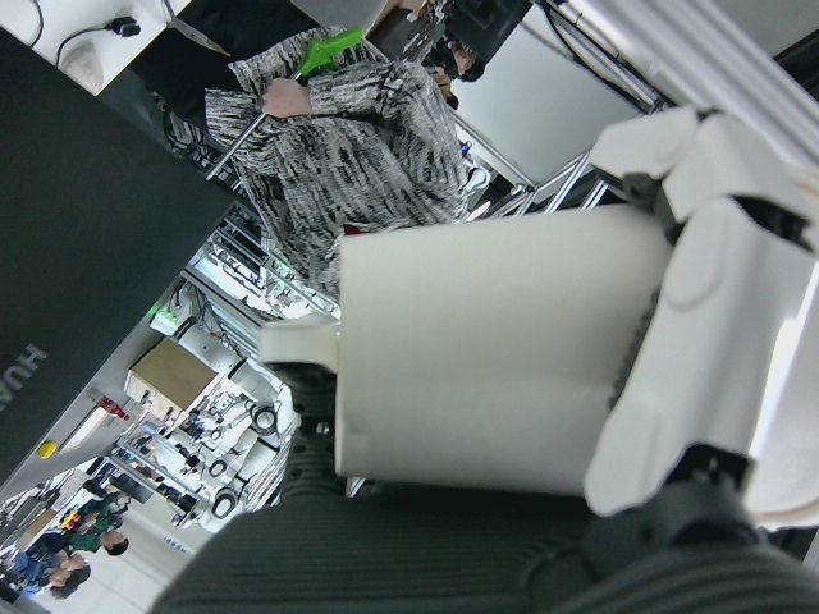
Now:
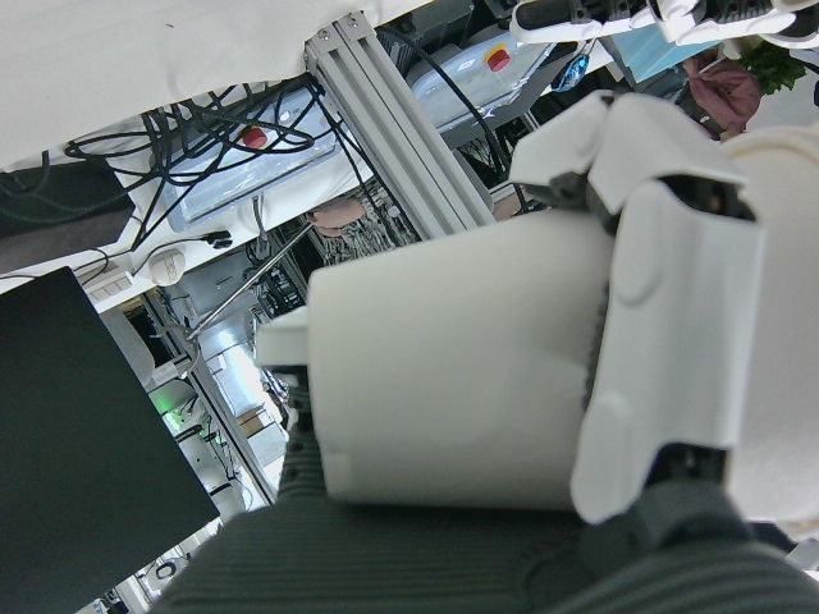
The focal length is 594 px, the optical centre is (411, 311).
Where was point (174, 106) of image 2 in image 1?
out of view
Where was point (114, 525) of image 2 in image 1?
[134, 235]
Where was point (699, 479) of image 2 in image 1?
on the gripper
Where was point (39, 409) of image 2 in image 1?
[5, 146]
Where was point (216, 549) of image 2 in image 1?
on the gripper
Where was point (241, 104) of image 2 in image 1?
out of view
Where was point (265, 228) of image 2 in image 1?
[174, 11]
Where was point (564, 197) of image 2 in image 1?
on the gripper
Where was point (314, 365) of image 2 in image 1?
moved
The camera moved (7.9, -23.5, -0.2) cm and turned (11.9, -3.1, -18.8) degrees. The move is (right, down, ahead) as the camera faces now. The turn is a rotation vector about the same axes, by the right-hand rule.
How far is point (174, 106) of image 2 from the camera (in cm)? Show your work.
Same point in image 1: out of view, so can't triangulate
Estimated depth ≈ 59.7 cm
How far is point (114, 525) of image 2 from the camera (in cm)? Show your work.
Same point in image 1: (134, 235)
Lens distortion: small
Corrected for the turn = (134, 235) rotated by (-11.9, 3.1, 18.8) degrees = (194, 280)
Shift in y = 280 - 525 = -245 px
Pixels from centre = 280 - 311 = -31 px
Depth = (focal length * move down - pixels from centre * move ahead) / shift = (594 * (-23.5) - (-31) * (-0.2)) / (-245) = (-13959 - 6.2) / (-245) = -13965.2 / (-245) = 57.0 cm
